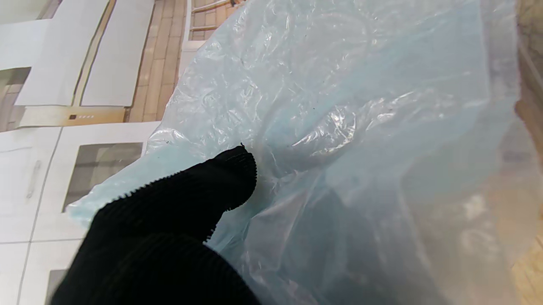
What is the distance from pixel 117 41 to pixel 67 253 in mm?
475

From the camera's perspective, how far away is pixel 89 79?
50.2 centimetres

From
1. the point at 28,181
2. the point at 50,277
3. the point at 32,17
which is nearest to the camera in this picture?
the point at 50,277

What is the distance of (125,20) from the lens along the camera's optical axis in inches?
22.81

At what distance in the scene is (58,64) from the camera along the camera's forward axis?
0.521 metres

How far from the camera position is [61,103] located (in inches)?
18.74

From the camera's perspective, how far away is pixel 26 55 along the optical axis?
1.753 ft

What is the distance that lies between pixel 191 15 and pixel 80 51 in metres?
0.275

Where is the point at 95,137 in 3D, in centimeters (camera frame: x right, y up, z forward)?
(-32.7, 4.4, 44.3)

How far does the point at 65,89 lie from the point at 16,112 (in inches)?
3.99

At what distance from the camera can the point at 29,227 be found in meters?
0.375

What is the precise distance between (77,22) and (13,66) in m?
0.179

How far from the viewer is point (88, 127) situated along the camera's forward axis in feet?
1.483

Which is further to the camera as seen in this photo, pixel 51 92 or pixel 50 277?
pixel 51 92

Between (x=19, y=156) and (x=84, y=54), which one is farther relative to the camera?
(x=84, y=54)

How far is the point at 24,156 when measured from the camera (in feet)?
1.401

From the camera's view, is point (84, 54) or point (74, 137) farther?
point (84, 54)

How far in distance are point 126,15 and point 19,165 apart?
428 millimetres

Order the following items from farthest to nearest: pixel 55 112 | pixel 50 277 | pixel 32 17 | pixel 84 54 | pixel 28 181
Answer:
1. pixel 32 17
2. pixel 84 54
3. pixel 55 112
4. pixel 28 181
5. pixel 50 277

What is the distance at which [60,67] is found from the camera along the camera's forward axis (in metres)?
0.516

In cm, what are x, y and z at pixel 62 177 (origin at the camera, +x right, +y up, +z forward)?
(-36.2, -3.0, 40.9)

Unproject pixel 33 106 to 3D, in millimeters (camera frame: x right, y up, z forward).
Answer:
(-482, 112, 473)
